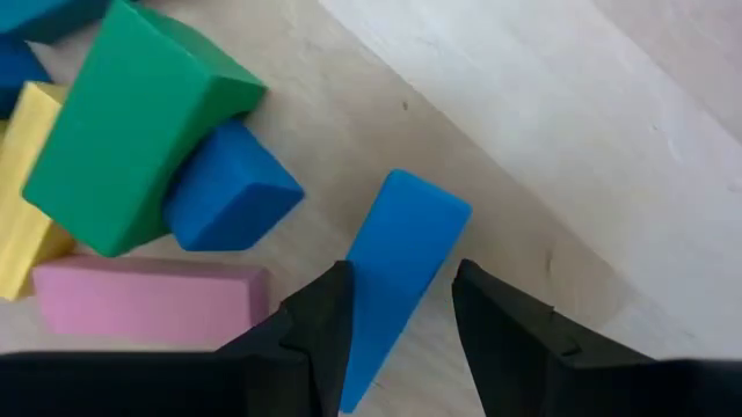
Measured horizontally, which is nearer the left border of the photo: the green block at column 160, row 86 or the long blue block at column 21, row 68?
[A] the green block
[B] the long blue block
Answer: B
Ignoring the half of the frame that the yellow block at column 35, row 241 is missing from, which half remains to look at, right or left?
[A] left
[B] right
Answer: A
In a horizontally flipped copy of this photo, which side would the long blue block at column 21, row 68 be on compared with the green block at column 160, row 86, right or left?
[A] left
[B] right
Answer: B
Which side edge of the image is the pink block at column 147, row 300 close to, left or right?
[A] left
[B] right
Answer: A
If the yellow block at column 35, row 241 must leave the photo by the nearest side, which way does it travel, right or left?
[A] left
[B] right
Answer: A
